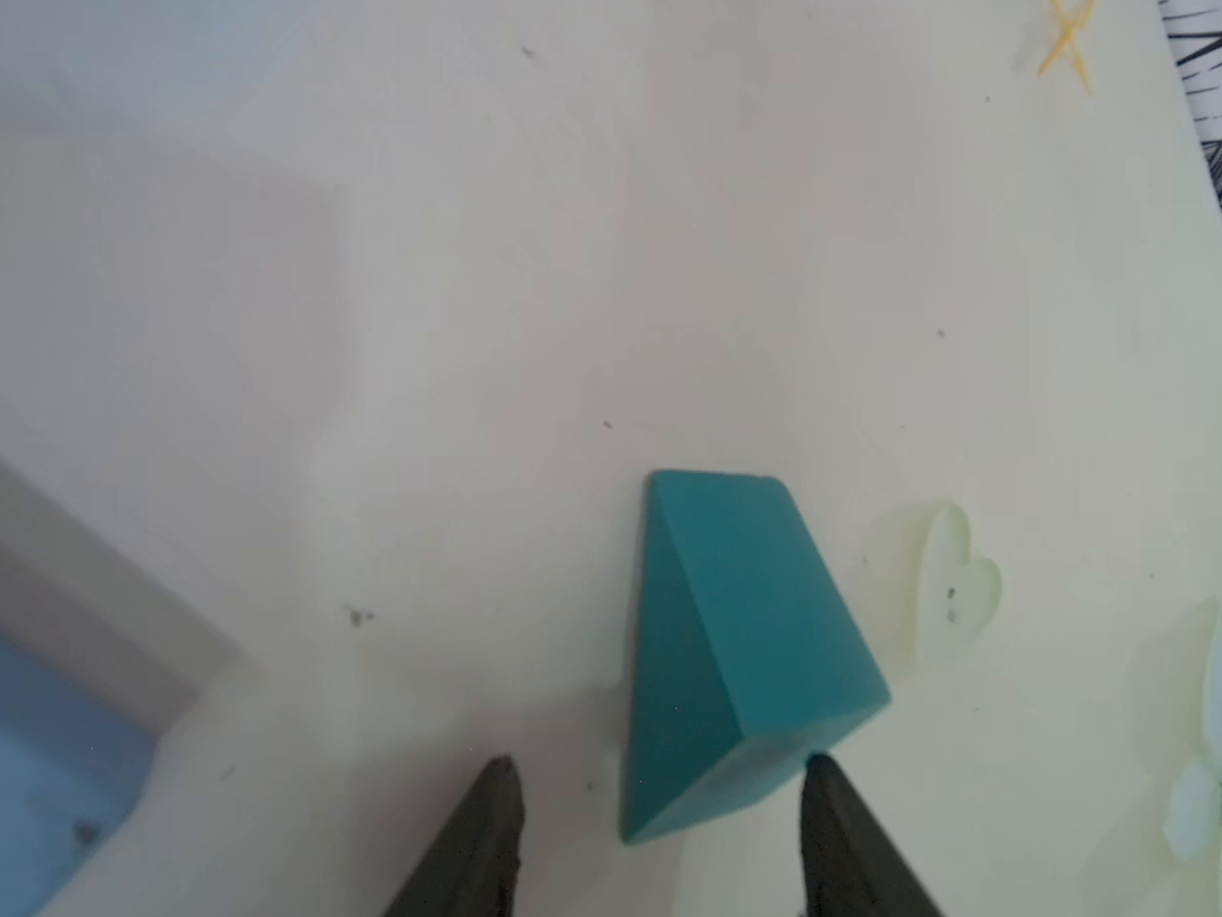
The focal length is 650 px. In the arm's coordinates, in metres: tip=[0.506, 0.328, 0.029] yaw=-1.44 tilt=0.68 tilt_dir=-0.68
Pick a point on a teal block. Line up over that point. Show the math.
Teal block: pixel (756, 666)
Spot straight below the gripper: (659, 781)
Gap right in the image ≈ 0.011 m
Gap up in the image ≈ 0.017 m
Image right, in the arm's axes = (cos(yaw), sin(yaw)) = (cos(-1.44), sin(-1.44)) = (0.130, -0.991)
Image up, in the arm's axes = (-sin(yaw), cos(yaw)) = (0.991, 0.130)
Move = gap right × image right + gap up × image up = 0.011 × (0.130, -0.991) + 0.017 × (0.991, 0.130) = (0.018, -0.009) m
Goal = tip + move = (0.506, 0.328) + (0.018, -0.009) = (0.524, 0.319) m
Length of the move = √(0.018² + (-0.009)²) = 0.02012 m
Lined up to begin with (within 0.02 m)? 0.02012 ≥ 0.02, so no
